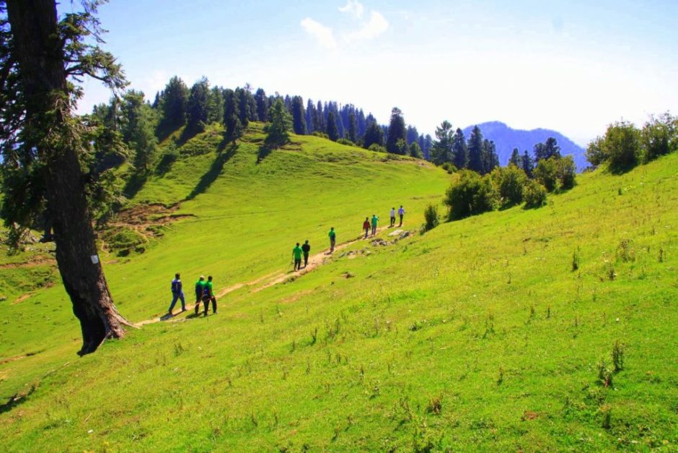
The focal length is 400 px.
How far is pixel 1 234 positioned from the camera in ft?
84.9

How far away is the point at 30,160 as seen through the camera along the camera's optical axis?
1673cm

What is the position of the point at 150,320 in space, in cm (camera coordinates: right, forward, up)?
(-1227, 2634, -610)

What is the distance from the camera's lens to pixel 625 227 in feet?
56.3

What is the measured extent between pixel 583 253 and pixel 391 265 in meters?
11.3

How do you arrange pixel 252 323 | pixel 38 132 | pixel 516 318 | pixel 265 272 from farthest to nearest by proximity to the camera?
pixel 265 272 → pixel 252 323 → pixel 38 132 → pixel 516 318

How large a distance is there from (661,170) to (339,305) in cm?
2432

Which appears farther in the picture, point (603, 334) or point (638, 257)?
point (638, 257)

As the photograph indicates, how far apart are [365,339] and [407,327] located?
141 centimetres

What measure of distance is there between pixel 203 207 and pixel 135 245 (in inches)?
730

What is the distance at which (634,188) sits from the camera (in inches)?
977

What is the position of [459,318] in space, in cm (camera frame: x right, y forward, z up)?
(373, 1250, -285)

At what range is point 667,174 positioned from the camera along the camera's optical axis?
2544 cm

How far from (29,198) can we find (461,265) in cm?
1994

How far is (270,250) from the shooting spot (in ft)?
147

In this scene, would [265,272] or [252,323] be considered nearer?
[252,323]

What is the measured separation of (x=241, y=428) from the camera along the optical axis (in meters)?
9.46

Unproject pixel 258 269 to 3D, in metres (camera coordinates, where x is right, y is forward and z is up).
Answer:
(-7.18, 36.16, -3.87)

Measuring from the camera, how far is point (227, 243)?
180ft

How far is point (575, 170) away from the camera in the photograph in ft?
113

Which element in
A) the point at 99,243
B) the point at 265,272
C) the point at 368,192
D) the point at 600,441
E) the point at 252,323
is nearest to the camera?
the point at 600,441

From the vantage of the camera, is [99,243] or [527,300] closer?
[527,300]

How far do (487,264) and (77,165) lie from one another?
1882cm
